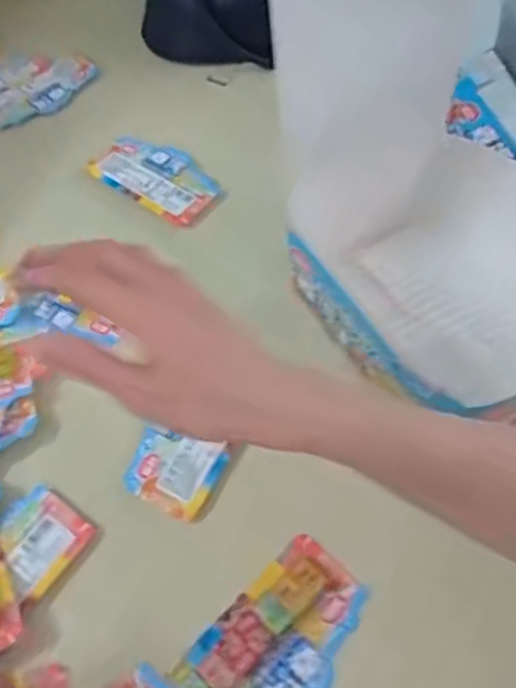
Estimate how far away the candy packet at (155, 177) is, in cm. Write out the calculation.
Edges: (111, 146), (213, 207)
Physical span: about 12.4 cm
Span in pixels = sqrt((213 - 111)^2 + (207 - 146)^2) = 119 px
Focal length: about 680 px
Depth = focal length * physical span / span in pixels = 680 * 12.4 / 119 = 70.9 cm
